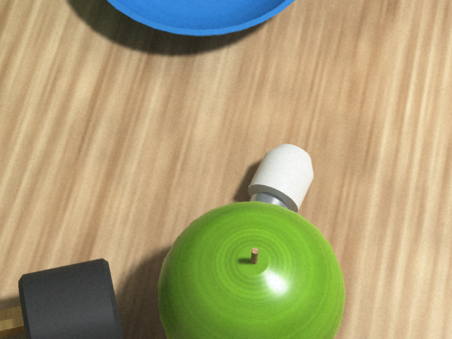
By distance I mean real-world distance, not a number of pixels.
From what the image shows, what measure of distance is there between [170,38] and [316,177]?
0.330 feet

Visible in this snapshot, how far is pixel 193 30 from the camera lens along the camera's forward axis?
0.548 m

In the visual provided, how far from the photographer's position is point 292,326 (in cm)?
44.8

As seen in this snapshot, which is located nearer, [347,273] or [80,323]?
[80,323]

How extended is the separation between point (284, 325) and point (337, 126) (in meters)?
0.137

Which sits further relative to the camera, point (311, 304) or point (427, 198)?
point (427, 198)

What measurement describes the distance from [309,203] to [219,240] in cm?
9.2

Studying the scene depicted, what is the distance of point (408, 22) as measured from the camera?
0.582 meters

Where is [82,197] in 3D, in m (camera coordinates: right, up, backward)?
(-0.064, -0.012, -0.537)

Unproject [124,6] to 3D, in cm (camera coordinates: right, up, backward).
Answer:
(-4.7, 7.6, -55.9)

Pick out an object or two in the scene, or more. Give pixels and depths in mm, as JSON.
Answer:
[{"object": "plug", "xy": [282, 177], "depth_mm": 516}]

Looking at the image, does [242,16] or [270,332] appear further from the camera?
[242,16]

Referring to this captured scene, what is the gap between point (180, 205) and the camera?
1.759ft

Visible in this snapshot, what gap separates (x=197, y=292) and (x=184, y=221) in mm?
86

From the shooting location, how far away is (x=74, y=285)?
1.546 feet

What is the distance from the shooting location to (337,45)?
0.576 m

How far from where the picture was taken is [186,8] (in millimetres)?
579

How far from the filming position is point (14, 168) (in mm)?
543
